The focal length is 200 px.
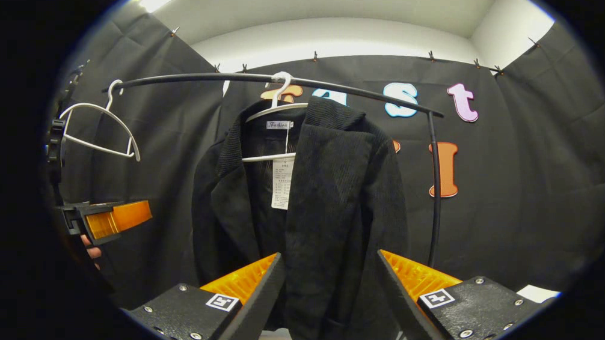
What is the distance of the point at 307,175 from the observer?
0.827 feet

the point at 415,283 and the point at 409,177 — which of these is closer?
the point at 415,283

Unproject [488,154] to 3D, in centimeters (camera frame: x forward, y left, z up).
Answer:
(60.7, -90.6, 8.1)

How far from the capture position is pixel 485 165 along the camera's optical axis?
0.610 metres

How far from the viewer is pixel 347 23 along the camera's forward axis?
1.513 m

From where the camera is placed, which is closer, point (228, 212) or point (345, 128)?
point (345, 128)

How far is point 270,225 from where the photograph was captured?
0.329 meters

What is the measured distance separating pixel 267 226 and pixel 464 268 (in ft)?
3.275

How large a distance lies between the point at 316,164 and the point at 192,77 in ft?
1.160

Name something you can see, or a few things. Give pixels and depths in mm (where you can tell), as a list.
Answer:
- hanger [276,109]
- rail [361,92]: 385 mm

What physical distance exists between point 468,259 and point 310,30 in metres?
2.577

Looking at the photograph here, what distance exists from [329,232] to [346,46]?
1452 millimetres

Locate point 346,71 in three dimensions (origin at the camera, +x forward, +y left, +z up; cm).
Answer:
(102.5, -25.4, 69.4)

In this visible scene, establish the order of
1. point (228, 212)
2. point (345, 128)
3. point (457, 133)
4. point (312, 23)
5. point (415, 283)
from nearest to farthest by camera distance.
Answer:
1. point (415, 283)
2. point (345, 128)
3. point (228, 212)
4. point (457, 133)
5. point (312, 23)

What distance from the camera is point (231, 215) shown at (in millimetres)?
305

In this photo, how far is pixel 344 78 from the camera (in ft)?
3.333

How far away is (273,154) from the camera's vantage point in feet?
1.126

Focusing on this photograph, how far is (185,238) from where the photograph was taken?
86.1 centimetres
